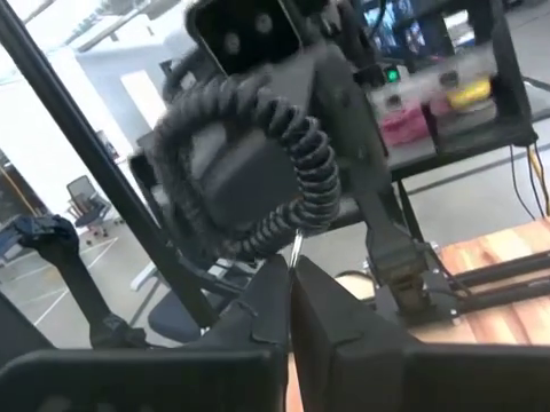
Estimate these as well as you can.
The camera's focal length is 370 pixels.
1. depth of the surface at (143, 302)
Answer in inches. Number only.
123
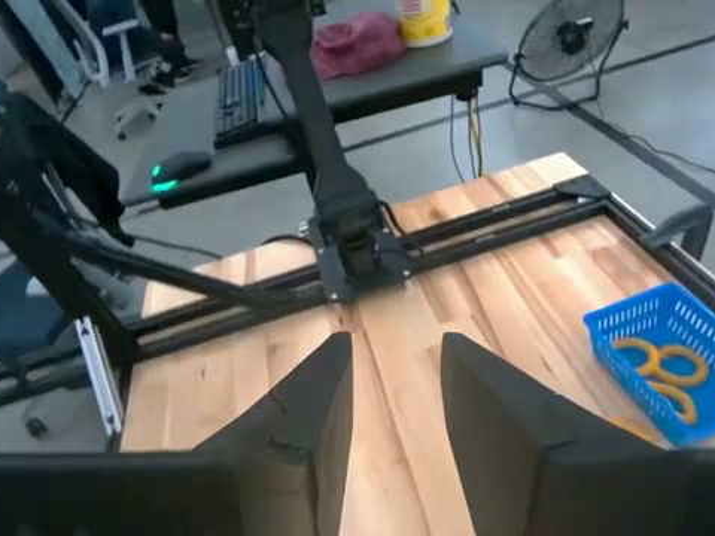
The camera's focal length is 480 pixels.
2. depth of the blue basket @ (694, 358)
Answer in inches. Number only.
20
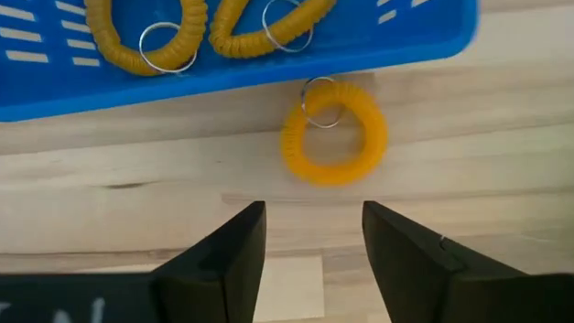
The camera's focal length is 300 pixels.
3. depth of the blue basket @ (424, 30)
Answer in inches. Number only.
4
